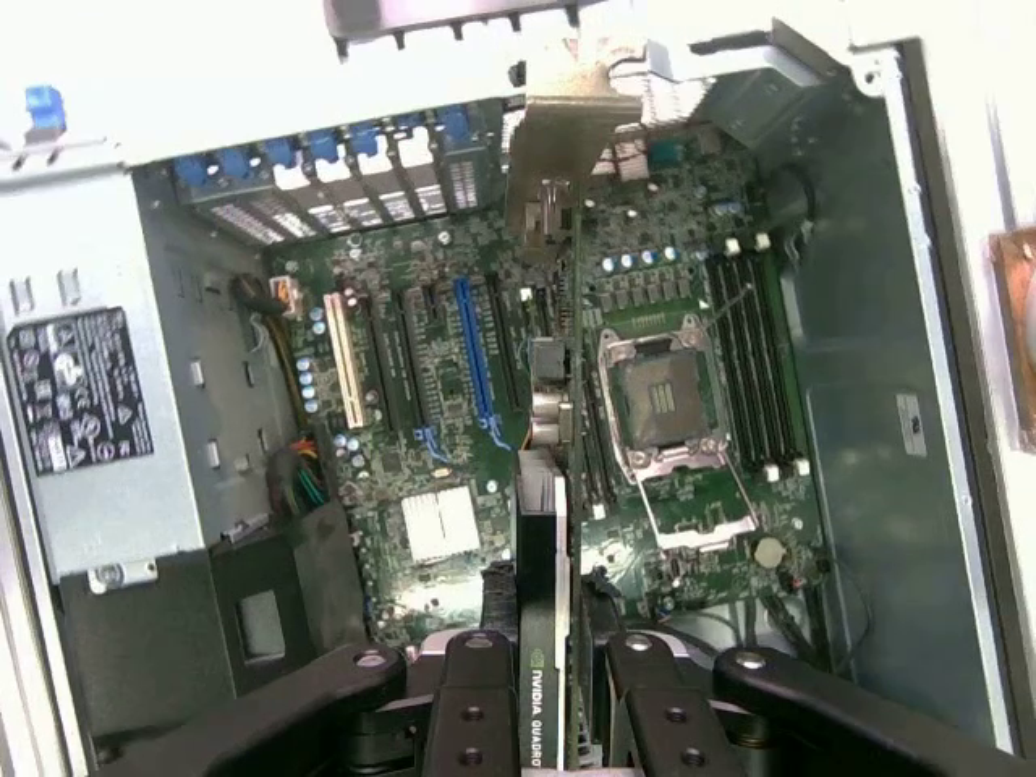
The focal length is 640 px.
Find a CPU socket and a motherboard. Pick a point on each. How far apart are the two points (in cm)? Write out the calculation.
CPU socket: at (659, 387), depth ≈ 41.8 cm
Motherboard: at (415, 319), depth ≈ 41.4 cm
Gap across the image ≈ 16.5 cm
Depth gap = 41.8 − 41.4 = 0.4 cm
Straight-line distance = √(gap across the image² + depth gap²) = √(16.5² + 0.4²) = 16.5 cm
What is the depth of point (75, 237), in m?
0.265
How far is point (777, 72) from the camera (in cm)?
28.6
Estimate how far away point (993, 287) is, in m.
0.269
